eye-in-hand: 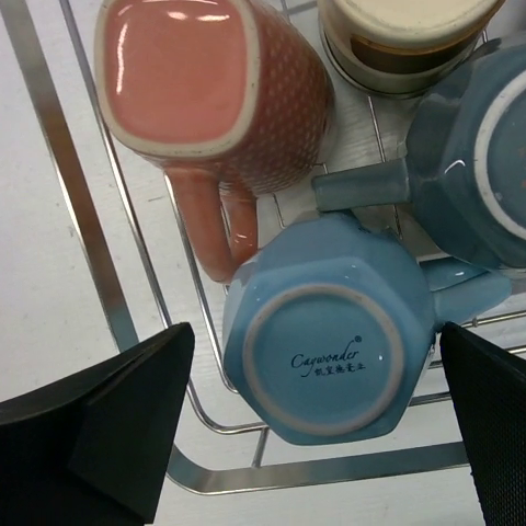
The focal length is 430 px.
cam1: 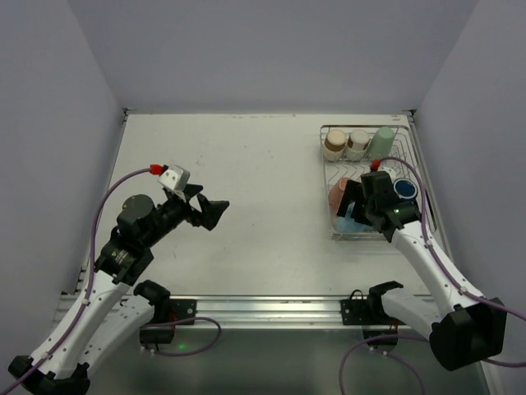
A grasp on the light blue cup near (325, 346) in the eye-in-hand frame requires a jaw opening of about 2.6 inches.
